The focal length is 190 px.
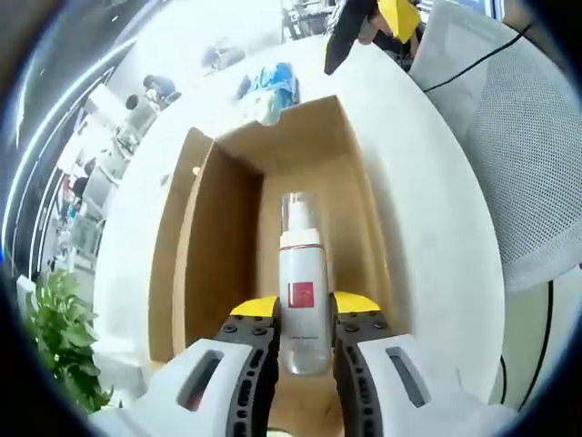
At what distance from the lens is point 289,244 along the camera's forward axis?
114 mm

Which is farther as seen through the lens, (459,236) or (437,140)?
(437,140)

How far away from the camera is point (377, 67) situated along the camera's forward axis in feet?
1.05

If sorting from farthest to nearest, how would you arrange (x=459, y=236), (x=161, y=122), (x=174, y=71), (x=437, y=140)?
(x=174, y=71)
(x=161, y=122)
(x=437, y=140)
(x=459, y=236)

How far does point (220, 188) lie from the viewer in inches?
8.09

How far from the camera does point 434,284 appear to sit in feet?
0.48

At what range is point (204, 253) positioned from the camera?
166 millimetres

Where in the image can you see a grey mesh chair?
(527, 137)

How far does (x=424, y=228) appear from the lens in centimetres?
17.3

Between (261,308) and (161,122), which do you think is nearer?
(261,308)

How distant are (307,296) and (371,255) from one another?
0.347 ft

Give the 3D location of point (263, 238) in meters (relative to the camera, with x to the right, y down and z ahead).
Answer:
(-0.043, 0.031, 0.229)

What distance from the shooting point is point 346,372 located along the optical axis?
0.05m

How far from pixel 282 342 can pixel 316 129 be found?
0.20 m

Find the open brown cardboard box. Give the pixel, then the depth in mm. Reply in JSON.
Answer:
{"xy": [209, 246], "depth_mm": 175}

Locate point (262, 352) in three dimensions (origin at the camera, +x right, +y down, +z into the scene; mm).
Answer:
(-14, 55, 60)

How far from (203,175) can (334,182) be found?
151 millimetres

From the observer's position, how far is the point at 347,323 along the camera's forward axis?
0.242ft

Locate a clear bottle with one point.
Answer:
[301,283]

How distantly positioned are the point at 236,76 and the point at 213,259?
2.243 ft
